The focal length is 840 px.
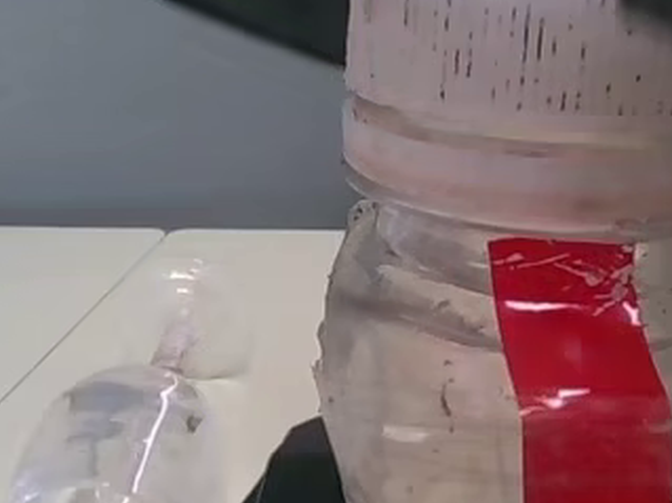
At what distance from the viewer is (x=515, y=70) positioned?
0.058m

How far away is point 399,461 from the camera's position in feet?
0.201

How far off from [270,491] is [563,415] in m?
0.028

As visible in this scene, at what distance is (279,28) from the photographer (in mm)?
93

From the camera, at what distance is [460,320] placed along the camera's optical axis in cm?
6.3

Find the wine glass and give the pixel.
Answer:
(119, 478)

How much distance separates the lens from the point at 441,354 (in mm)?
62

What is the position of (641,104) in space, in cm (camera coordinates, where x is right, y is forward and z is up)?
(2.1, 5.8, 1.0)

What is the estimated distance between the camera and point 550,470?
57 millimetres

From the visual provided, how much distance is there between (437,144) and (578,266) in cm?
1.4

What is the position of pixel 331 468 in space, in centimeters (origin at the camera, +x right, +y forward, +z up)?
(0.0, 7.4, -1.9)

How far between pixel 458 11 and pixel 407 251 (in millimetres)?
18

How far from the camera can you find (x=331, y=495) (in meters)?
0.070

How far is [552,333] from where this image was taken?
60mm

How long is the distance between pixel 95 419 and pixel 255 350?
16.9 centimetres
